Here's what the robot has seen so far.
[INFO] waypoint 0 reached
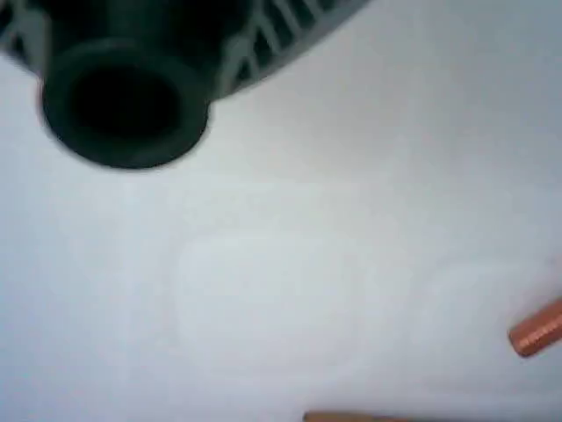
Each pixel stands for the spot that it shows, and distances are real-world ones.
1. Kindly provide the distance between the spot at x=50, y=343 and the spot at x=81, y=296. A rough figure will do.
~23 mm
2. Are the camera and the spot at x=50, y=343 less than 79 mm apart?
no
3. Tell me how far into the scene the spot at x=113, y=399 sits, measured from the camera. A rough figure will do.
~165 mm
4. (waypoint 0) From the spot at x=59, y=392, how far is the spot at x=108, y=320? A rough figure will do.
~33 mm
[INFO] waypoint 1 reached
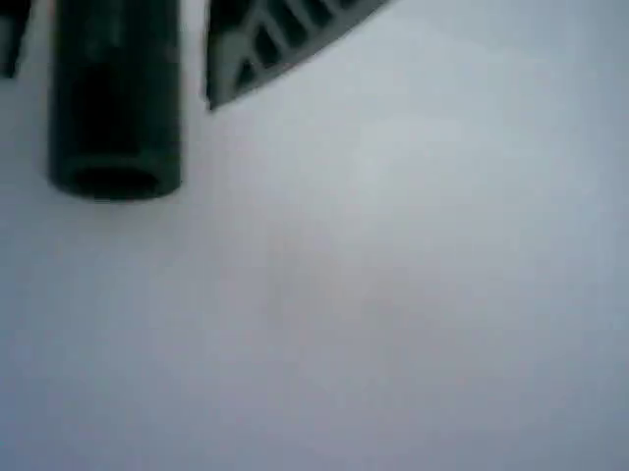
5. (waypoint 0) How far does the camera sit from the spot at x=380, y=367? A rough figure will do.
~170 mm
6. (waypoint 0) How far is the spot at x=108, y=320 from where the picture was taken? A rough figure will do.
~169 mm
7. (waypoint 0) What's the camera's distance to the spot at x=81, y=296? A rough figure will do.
~169 mm
